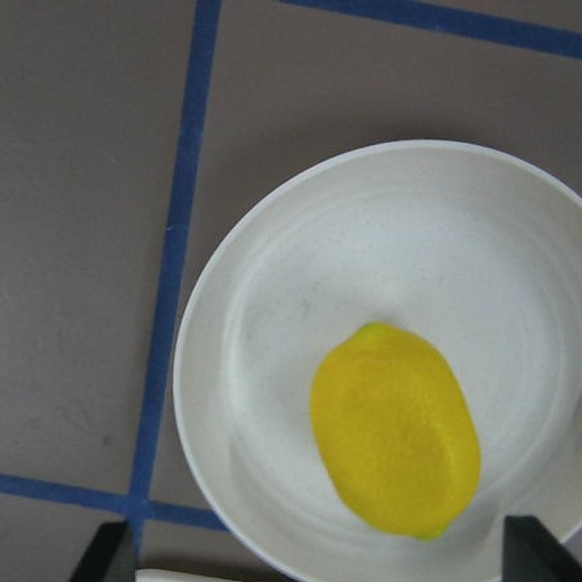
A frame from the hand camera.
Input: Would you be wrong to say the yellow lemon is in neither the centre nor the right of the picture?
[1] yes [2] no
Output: [1] yes
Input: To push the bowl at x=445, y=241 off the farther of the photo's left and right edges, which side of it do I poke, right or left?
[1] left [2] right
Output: [2] right
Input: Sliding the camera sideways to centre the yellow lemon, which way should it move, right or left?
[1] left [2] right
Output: [2] right
